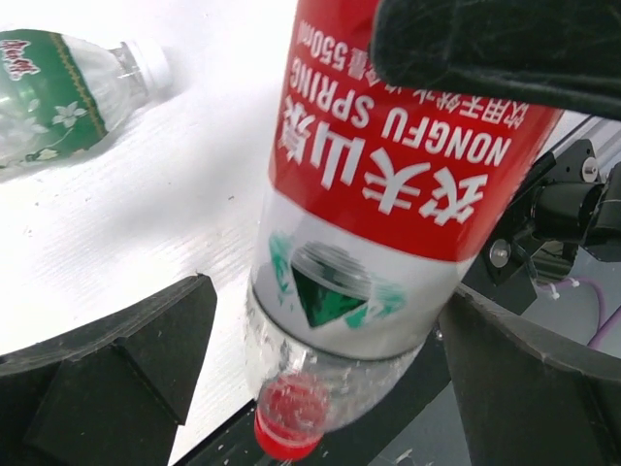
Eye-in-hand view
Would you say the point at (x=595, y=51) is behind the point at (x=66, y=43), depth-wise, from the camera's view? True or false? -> false
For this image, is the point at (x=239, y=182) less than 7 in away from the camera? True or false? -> false
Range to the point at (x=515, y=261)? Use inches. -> 17.3
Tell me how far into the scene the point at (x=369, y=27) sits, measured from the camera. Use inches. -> 2.8
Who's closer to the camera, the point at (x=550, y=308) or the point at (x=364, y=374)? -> point at (x=364, y=374)
